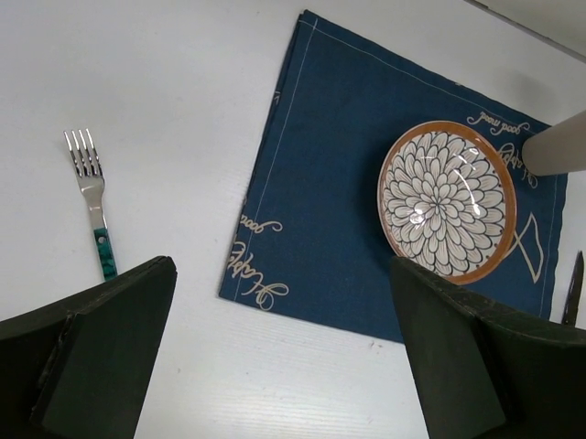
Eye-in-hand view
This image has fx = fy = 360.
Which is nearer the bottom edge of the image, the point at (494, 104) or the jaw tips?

The jaw tips.

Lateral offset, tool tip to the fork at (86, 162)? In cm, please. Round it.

Left by 20 centimetres.

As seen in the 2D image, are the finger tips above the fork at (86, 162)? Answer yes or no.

No.

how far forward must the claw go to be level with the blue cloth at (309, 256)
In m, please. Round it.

0.15 metres.

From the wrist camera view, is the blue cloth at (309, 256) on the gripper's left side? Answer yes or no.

No.

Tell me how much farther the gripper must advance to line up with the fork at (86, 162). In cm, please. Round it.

19 centimetres.

